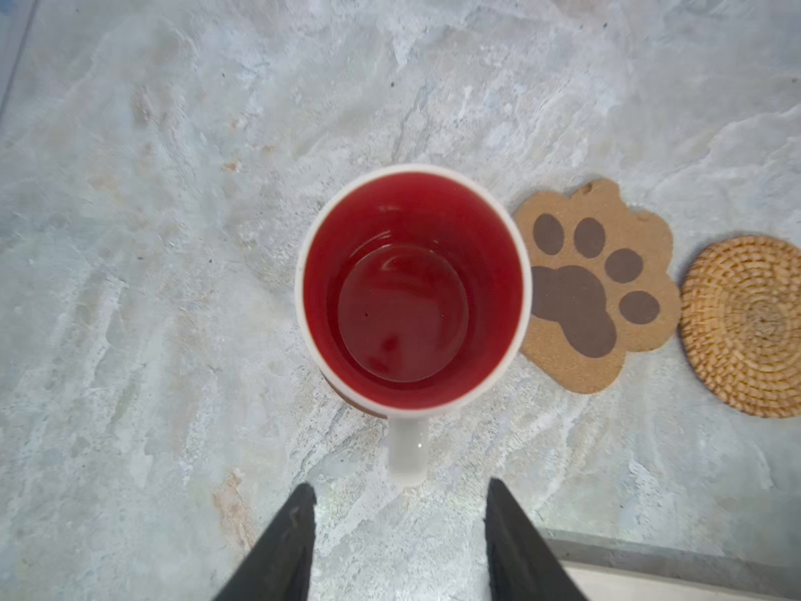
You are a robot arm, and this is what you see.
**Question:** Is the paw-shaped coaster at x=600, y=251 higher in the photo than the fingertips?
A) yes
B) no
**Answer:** A) yes

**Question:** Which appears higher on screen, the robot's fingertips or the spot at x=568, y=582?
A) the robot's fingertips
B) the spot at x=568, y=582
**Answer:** A) the robot's fingertips

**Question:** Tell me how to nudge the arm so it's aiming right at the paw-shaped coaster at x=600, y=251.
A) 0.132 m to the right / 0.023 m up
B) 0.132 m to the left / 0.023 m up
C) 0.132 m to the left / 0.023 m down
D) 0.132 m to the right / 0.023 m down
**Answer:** A) 0.132 m to the right / 0.023 m up

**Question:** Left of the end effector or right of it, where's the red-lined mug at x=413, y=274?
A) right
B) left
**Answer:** A) right

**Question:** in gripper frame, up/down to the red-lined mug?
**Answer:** 0.014 m up

